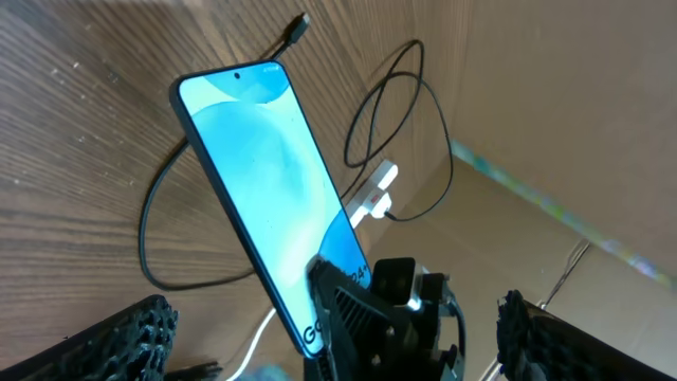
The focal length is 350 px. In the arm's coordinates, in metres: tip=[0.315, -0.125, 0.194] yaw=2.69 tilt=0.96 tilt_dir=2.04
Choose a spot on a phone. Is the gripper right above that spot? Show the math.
Phone: at (236, 105)
Where the gripper would land: (32, 30)
Gap right in the image ≈ 0.046 m
Gap up in the image ≈ -0.022 m
Image right, in the arm's axes = (cos(yaw), sin(yaw)) = (cos(2.69), sin(2.69)) = (-0.900, 0.436)
Image up, in the arm's axes = (-sin(yaw), cos(yaw)) = (-0.436, -0.900)
Move = gap right × image right + gap up × image up = 0.046 × (-0.900, 0.436) + (-0.022) × (-0.436, -0.900) = (-0.032, 0.040) m
New position = tip + move = (0.315, -0.125) + (-0.032, 0.040) = (0.283, -0.085) m
Distance to move = √((-0.032)² + 0.040²) = 0.051 m
Lined up (within 0.02 m)? 0.051 ≥ 0.02, so no
